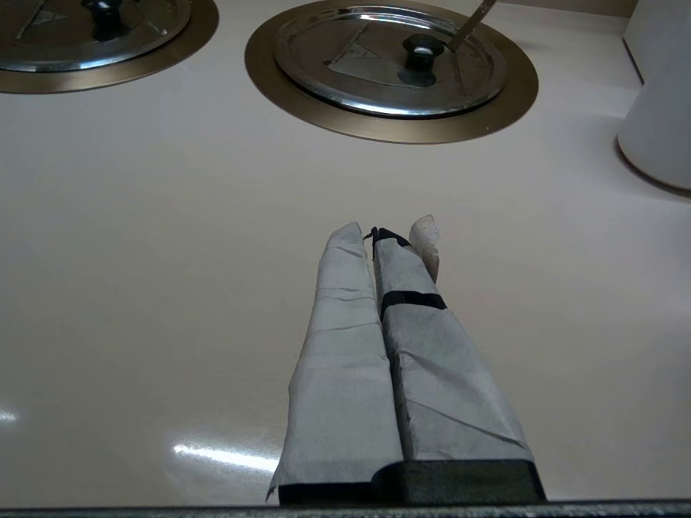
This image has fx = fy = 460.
Is the spot at pixel (43, 345) farther from the camera than the spot at pixel (330, 148), or is it the other way around?
spot at pixel (330, 148)
What depth would a depth sensor at the camera report for the spot at pixel (669, 216)? Use inches. A rough figure will do.
14
How far from the camera would you say the spot at pixel (502, 334) is? Use inches. A rough figure will do.
11
